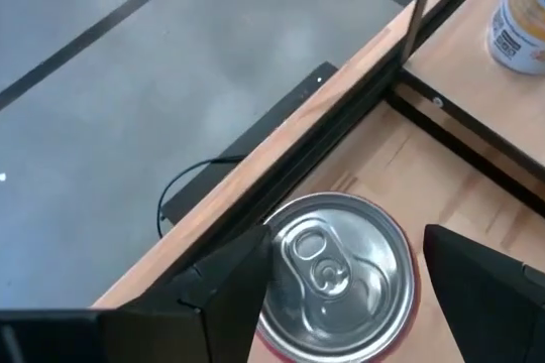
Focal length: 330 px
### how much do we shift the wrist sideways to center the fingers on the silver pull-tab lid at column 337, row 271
left by 0.2 inches

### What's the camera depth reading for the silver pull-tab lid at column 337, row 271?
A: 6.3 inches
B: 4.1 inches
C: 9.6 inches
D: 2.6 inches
B: 4.1 inches

